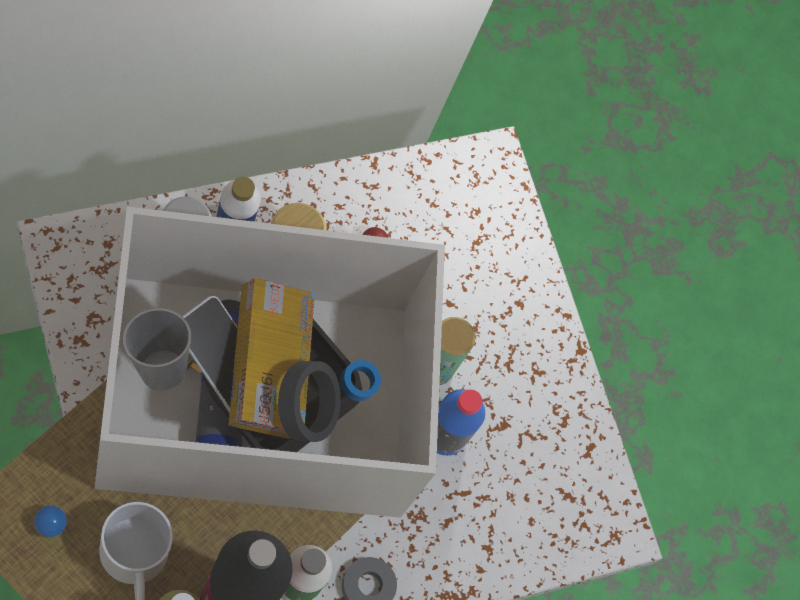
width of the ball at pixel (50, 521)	0.04 m
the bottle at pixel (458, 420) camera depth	2.23 m
